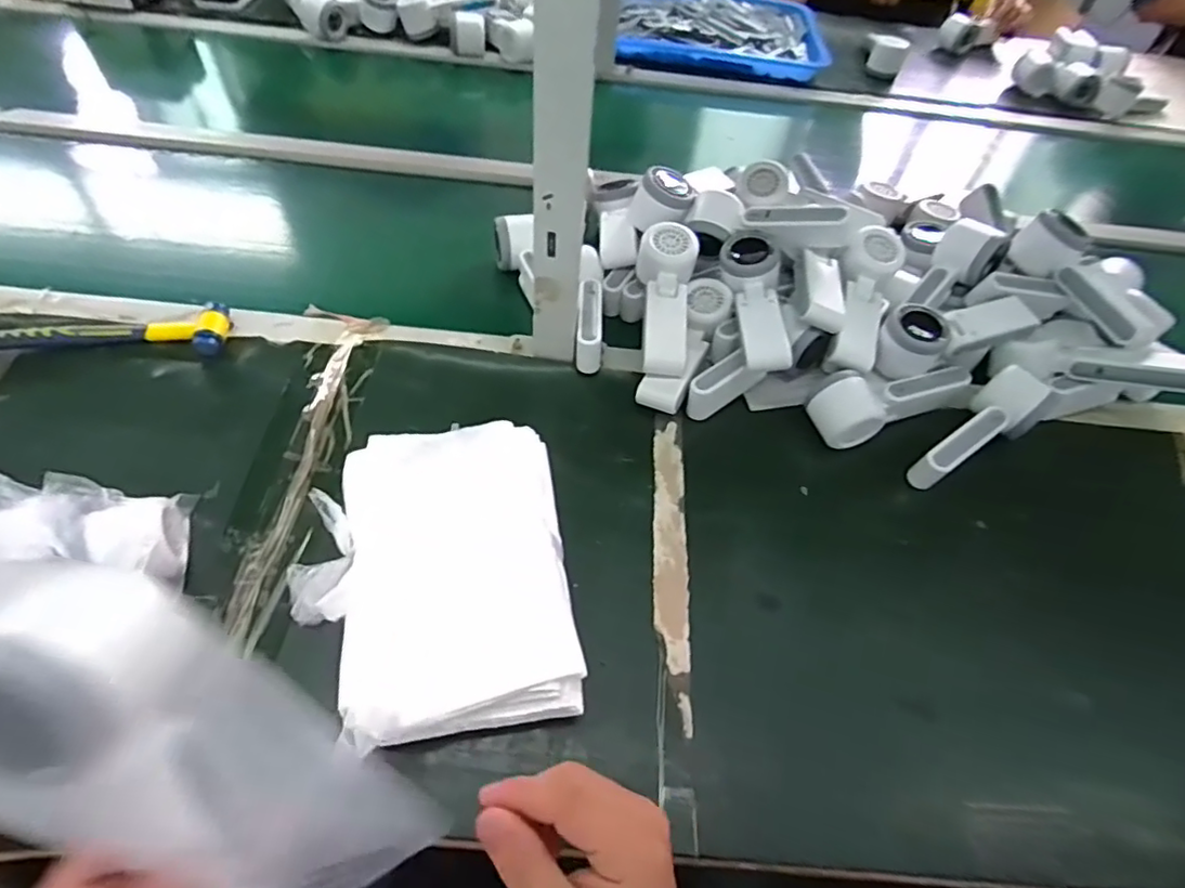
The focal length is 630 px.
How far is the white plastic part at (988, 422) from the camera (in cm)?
57.8
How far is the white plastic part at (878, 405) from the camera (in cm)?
60.5
